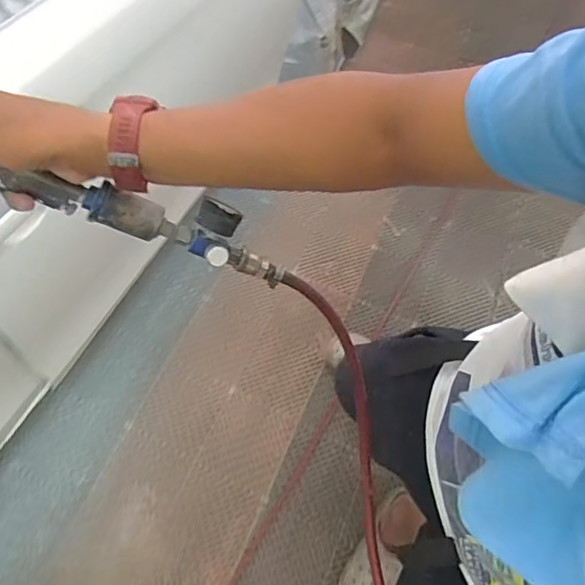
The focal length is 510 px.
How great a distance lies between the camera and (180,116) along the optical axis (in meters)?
0.37

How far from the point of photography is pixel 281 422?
146.5 cm

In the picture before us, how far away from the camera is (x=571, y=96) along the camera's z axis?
0.24 m

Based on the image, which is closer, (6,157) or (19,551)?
(6,157)

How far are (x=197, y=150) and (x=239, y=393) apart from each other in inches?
45.87

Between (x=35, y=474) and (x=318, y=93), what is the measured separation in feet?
4.34

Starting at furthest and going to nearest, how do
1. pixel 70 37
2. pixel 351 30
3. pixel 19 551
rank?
pixel 351 30, pixel 19 551, pixel 70 37

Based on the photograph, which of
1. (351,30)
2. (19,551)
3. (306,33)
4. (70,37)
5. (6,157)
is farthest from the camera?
(351,30)

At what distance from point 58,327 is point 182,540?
1.962 ft

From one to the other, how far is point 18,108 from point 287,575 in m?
1.25

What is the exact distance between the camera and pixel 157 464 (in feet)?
4.59

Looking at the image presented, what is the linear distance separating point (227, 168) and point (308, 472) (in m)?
1.17

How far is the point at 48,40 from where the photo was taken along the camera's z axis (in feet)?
3.71

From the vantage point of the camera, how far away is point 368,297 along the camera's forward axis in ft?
5.27

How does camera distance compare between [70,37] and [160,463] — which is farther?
[160,463]

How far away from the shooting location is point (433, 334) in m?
0.69

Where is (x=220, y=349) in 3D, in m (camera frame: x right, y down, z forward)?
(-0.207, 0.149, 1.511)

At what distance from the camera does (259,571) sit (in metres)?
1.32

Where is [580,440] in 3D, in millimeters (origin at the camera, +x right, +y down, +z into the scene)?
(131, 65, 247)

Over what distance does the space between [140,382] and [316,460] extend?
1.695ft

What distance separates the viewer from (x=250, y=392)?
1.49m

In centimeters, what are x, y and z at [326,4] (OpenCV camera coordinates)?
(10.6, -92.1, 151.1)
